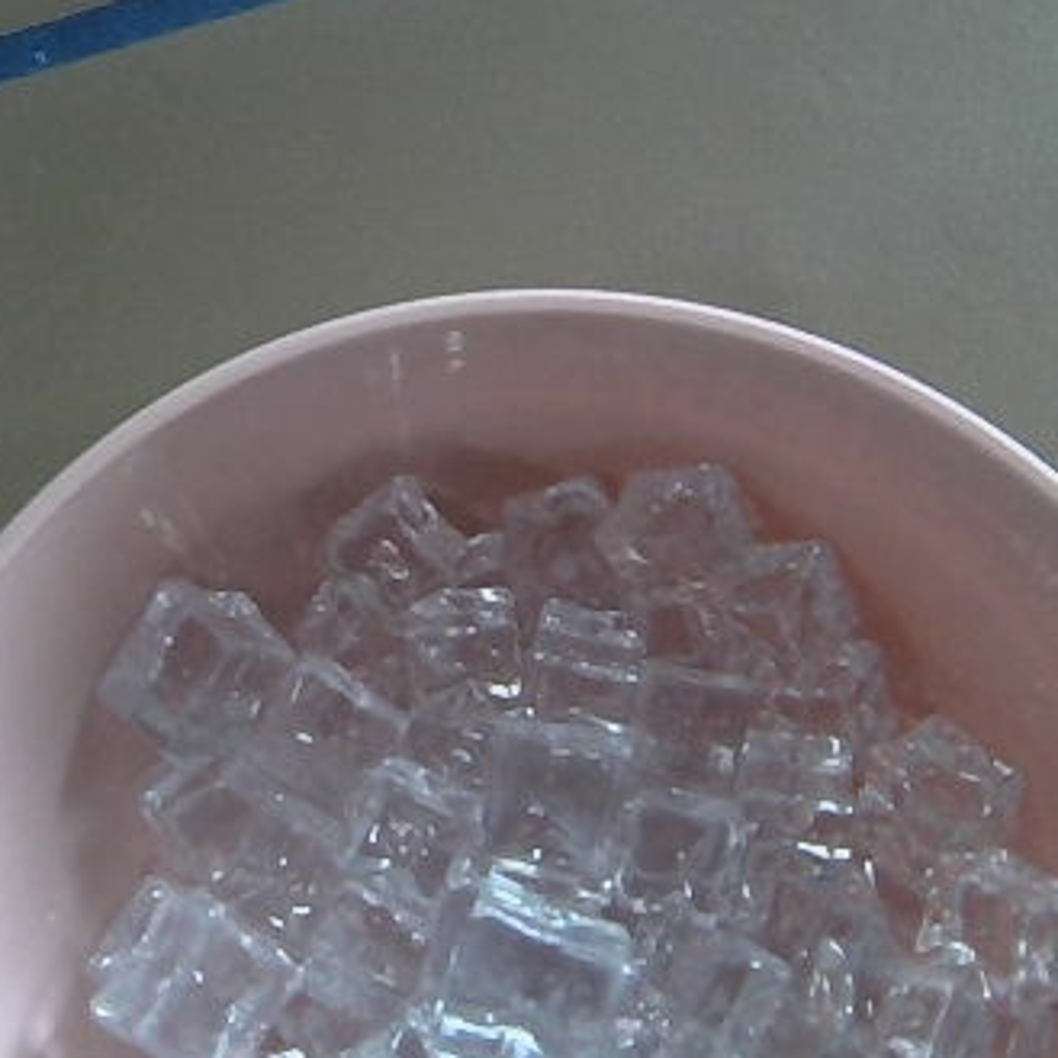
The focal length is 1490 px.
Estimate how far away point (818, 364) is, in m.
0.198
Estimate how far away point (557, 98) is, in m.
0.307
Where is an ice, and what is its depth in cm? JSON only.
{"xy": [197, 664], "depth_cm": 26.2}
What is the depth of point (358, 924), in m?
0.249
